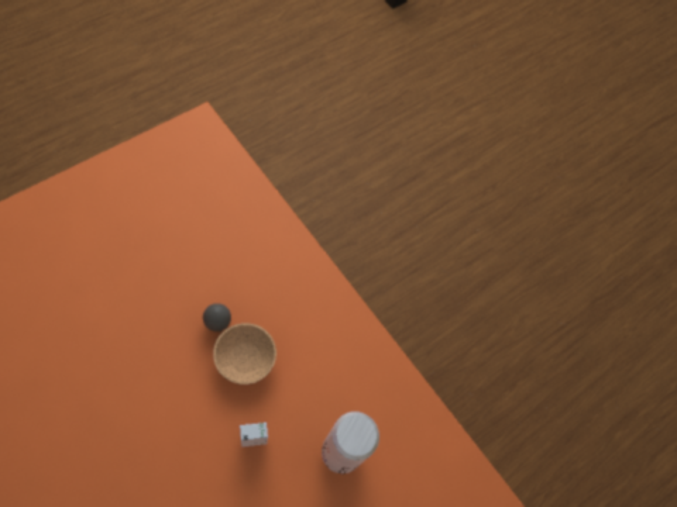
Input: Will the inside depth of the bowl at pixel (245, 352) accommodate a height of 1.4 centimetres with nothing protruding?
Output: Yep
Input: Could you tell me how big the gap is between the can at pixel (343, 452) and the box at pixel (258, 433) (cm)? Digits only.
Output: 7.2
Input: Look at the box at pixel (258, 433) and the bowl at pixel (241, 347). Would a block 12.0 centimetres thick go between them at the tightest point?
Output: Nope
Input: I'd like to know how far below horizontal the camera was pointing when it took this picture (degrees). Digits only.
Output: 63
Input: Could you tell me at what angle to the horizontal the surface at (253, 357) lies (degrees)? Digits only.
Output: 2
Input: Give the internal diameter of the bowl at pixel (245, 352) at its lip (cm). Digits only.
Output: 7.9
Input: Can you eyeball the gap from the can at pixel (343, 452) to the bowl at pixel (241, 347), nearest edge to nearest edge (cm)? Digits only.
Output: 11.2
